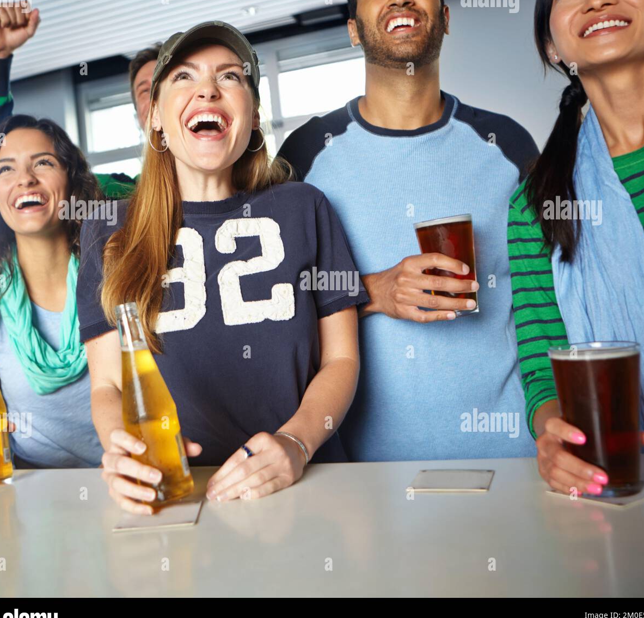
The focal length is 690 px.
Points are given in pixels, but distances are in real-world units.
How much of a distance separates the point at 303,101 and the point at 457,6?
5.26ft

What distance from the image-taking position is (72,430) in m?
2.06

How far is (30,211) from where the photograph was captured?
2.01 m

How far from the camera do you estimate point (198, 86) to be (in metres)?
1.45

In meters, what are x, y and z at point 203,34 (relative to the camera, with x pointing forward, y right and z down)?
(1.46, -0.25, -0.58)

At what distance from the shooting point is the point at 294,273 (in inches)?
58.3

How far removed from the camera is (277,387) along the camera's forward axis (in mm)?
1459

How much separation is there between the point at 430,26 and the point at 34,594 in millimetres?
1568

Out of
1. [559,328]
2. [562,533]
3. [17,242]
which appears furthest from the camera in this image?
[17,242]

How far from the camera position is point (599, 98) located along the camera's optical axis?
135 cm

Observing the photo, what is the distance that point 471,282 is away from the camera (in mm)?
1310

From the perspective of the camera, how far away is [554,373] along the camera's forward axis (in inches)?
34.5

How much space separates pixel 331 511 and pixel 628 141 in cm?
96

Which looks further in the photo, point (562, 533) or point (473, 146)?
point (473, 146)

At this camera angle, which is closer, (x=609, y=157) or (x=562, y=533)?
(x=562, y=533)

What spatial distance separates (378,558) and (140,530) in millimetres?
326

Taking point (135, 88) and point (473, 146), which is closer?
point (473, 146)

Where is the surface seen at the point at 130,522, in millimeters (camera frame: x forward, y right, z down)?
(914, -252, 281)

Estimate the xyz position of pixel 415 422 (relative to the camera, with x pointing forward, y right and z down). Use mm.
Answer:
(1732, 235, 285)

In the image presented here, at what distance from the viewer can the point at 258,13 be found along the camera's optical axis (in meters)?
6.00

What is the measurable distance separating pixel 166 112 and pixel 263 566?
1041 mm

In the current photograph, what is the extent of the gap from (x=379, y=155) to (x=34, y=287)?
1.12 metres
